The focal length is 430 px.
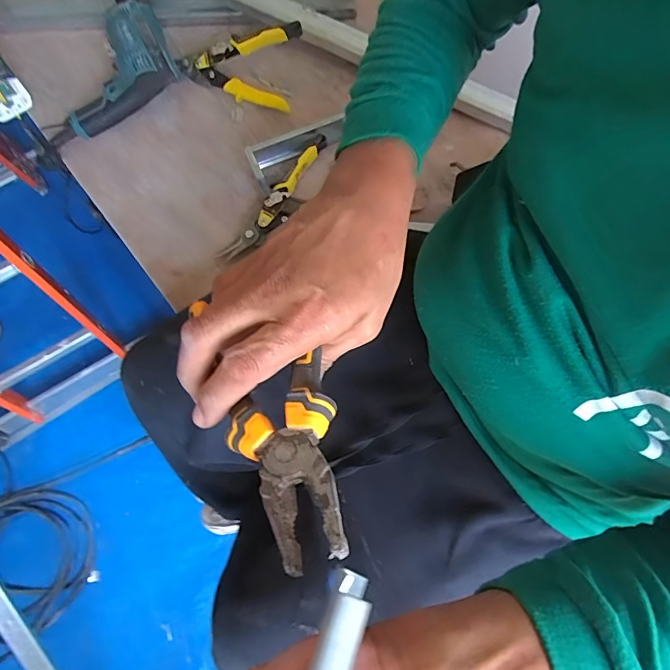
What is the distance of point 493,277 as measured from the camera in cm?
29.6

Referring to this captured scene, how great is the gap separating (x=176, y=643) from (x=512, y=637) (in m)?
1.152

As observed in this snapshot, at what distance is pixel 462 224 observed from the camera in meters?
0.347

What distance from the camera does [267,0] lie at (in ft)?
2.344

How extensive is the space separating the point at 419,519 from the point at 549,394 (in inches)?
7.38

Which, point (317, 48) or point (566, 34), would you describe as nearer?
point (566, 34)

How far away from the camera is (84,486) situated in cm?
114.5

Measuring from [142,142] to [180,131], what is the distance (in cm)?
6.1

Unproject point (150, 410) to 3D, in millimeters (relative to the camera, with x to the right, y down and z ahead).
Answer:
(-224, 91, 509)

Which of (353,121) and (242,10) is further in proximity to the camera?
(242,10)

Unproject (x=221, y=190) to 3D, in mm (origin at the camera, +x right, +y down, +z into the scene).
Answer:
(-172, -219, 639)

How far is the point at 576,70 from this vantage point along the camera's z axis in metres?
0.222

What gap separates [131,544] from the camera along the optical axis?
1.120m

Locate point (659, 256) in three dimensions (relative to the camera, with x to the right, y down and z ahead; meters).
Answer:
(0.151, -0.037, 0.208)

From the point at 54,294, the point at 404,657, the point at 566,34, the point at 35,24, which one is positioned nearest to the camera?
the point at 404,657

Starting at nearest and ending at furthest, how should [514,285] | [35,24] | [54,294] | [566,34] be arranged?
[566,34] < [514,285] < [35,24] < [54,294]

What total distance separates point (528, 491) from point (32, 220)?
5.201 ft

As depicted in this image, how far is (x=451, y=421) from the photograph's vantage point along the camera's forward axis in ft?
1.280

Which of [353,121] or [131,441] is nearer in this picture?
[353,121]

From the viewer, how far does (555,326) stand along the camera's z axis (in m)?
0.269

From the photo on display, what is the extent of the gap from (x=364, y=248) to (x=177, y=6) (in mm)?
719

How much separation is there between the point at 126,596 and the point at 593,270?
4.249ft

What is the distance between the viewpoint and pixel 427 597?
384 mm
